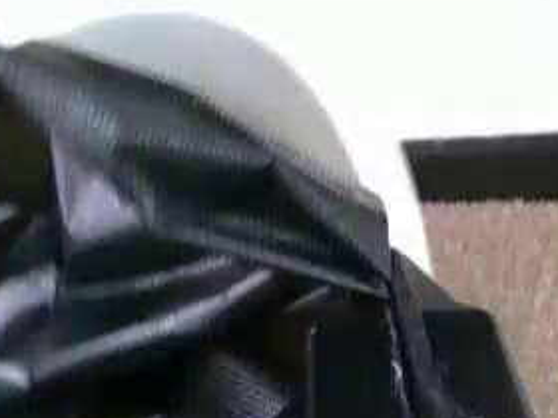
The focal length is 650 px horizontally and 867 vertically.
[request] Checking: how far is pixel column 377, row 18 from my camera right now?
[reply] 44.0 cm
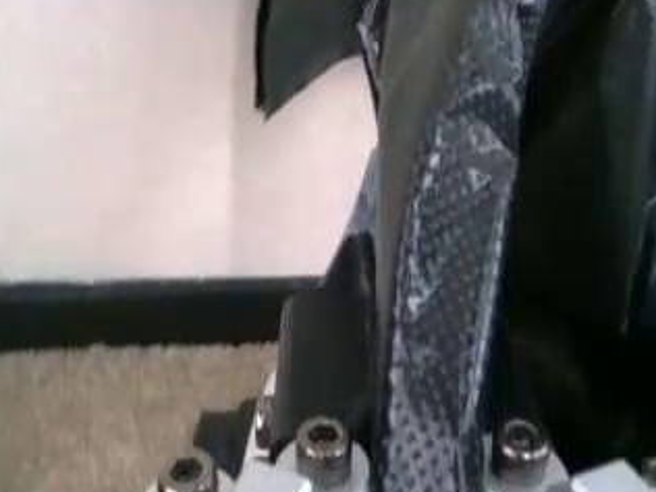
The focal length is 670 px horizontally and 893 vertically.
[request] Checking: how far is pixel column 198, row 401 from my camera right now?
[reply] 51.7 cm
